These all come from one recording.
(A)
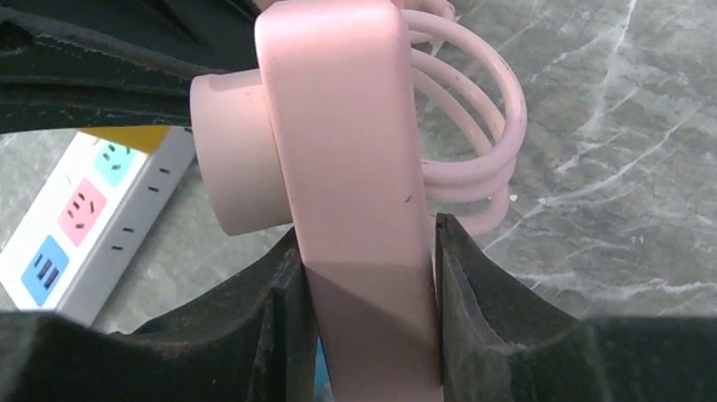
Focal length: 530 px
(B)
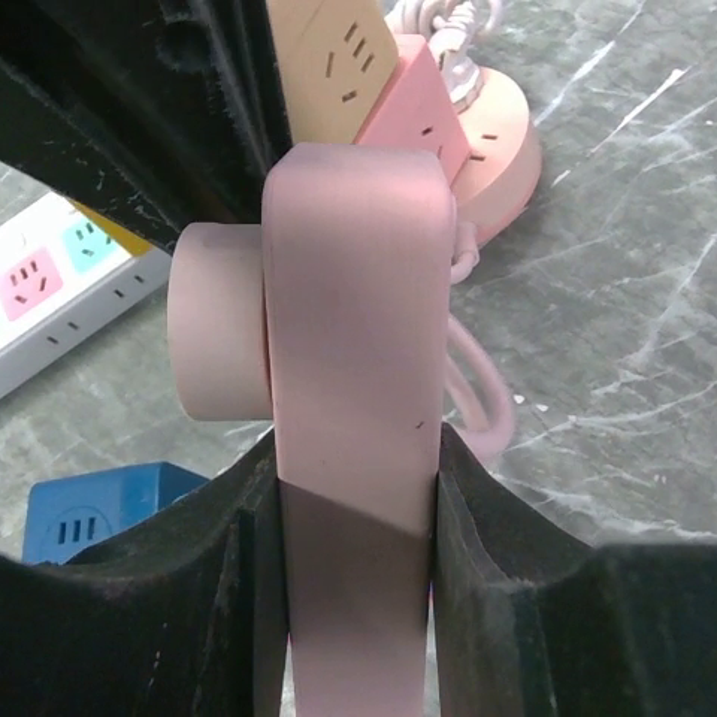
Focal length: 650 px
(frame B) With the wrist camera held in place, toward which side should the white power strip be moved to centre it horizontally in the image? right
